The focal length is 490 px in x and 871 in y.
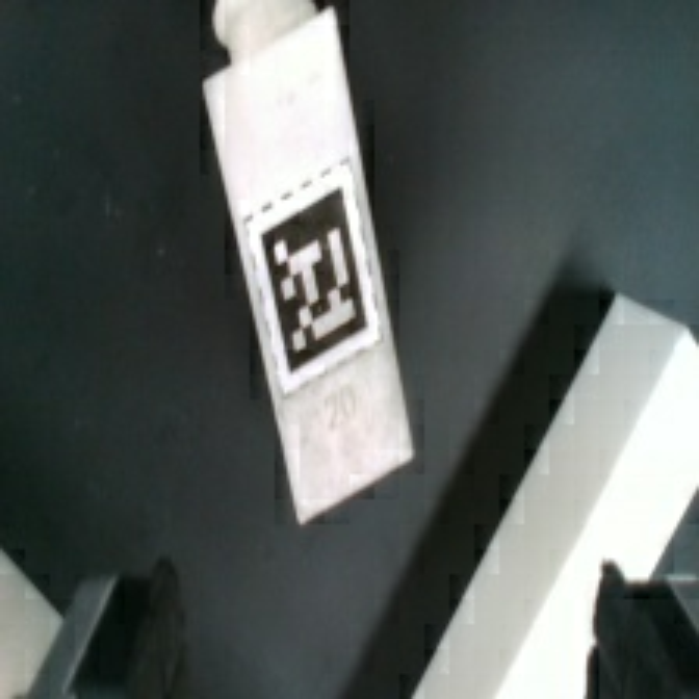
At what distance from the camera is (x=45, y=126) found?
0.134m

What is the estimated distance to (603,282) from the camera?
153 mm

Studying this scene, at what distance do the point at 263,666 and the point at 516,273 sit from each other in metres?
0.106

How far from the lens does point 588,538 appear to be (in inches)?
5.22

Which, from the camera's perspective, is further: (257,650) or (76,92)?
(257,650)

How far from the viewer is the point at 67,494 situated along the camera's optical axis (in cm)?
14.7

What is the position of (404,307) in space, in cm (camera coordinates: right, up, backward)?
(1.5, 0.6, -14.9)

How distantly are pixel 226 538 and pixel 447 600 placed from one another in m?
0.072

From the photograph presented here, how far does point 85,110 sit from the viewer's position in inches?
5.30

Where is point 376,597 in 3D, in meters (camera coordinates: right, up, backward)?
(0.007, -0.046, -0.160)

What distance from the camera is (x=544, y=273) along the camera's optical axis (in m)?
0.151

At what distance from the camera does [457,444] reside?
0.156m

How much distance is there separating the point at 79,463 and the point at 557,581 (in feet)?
0.450

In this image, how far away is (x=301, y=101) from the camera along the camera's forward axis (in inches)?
4.36

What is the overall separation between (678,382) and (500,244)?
0.051 metres

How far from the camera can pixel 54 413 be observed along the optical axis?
143 millimetres

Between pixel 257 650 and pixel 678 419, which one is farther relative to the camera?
pixel 257 650

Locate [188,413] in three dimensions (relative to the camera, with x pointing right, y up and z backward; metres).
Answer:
(-0.049, -0.012, -0.147)

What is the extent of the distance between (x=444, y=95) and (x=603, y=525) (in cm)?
8.0

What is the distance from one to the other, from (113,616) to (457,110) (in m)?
0.113
